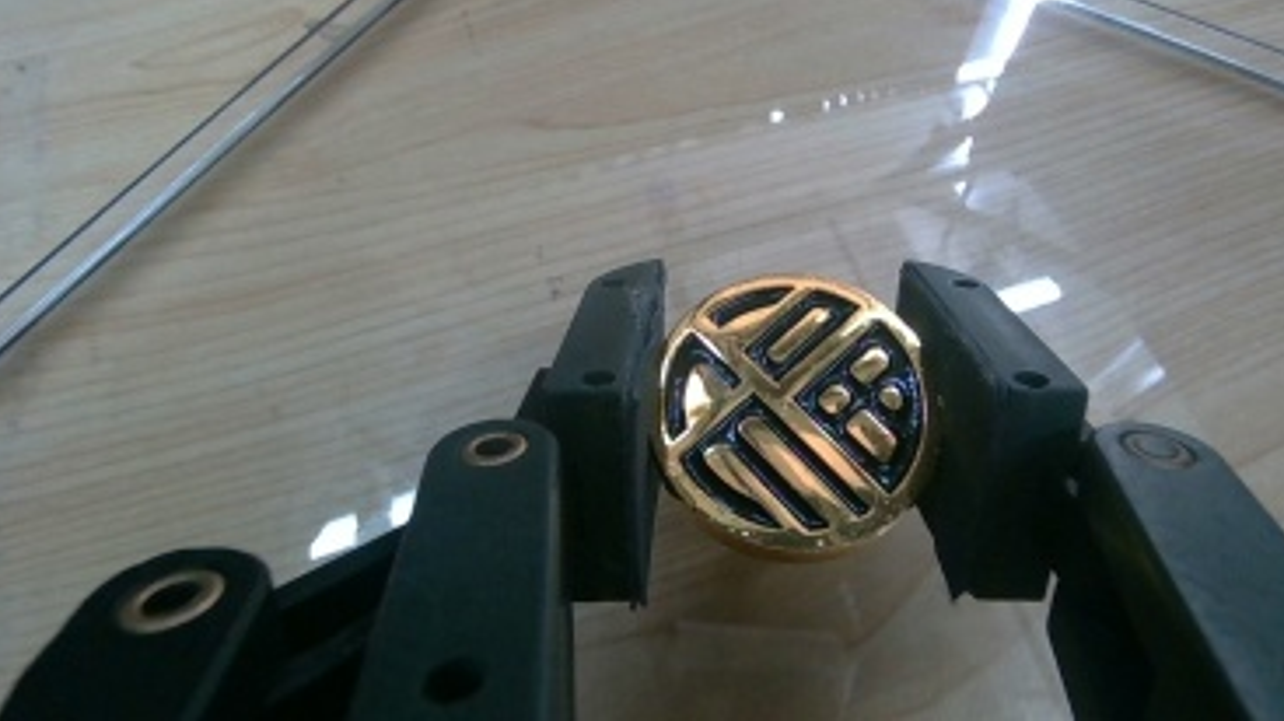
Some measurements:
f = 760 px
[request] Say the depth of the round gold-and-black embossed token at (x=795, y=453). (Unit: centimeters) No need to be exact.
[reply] ~8 cm.
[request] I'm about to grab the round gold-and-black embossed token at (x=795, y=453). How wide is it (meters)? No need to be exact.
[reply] ~0.03 m.
